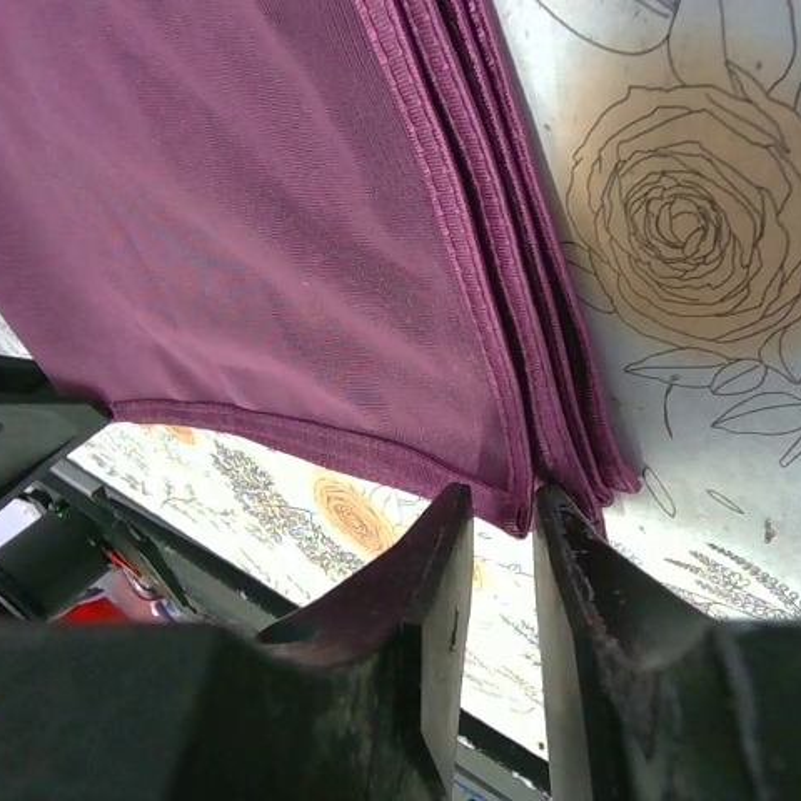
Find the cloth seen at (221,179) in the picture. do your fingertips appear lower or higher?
lower
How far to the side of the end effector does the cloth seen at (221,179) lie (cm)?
6.3 cm left
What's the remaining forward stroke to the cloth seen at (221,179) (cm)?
6.0 cm
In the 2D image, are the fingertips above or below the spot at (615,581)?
above
